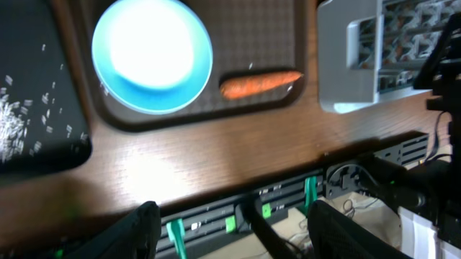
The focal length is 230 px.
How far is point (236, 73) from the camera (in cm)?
33.0
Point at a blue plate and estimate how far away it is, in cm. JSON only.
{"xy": [151, 99], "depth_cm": 27.7}
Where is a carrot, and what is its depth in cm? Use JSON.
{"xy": [239, 87], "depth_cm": 30.7}
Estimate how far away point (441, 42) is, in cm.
24.3
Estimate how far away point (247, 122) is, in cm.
35.8
